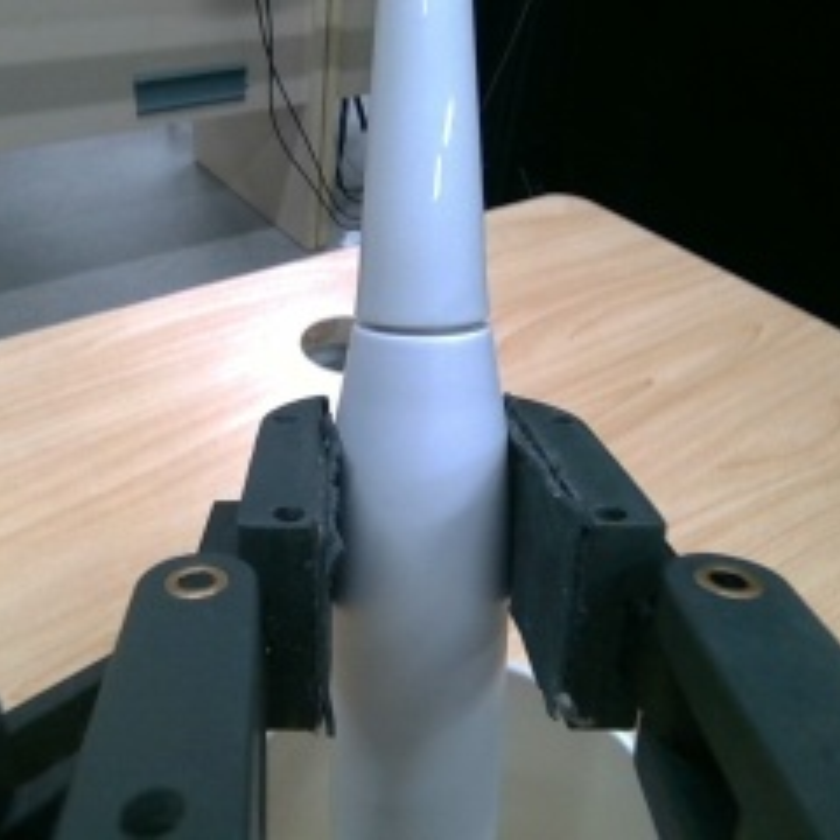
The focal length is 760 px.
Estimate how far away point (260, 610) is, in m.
0.070
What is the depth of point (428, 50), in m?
0.087
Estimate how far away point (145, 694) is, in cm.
5.7
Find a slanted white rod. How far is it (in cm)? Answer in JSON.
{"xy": [421, 418], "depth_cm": 8.9}
